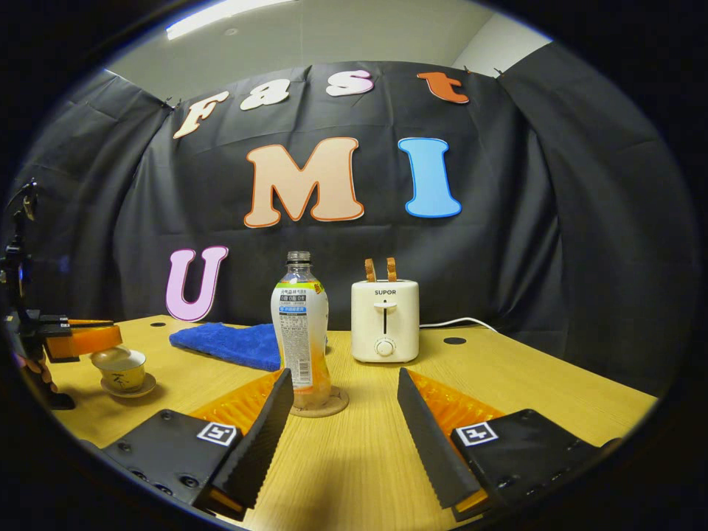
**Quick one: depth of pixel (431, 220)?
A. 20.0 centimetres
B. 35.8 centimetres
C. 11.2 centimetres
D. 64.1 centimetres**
D

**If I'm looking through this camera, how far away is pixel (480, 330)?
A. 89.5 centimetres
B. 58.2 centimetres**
B

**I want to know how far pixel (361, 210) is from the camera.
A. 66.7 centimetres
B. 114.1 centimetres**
A

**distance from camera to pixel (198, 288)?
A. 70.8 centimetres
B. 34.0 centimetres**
A

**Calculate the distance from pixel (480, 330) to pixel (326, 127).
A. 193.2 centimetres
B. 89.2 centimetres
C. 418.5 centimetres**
B

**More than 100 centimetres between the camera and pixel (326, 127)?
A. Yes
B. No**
B

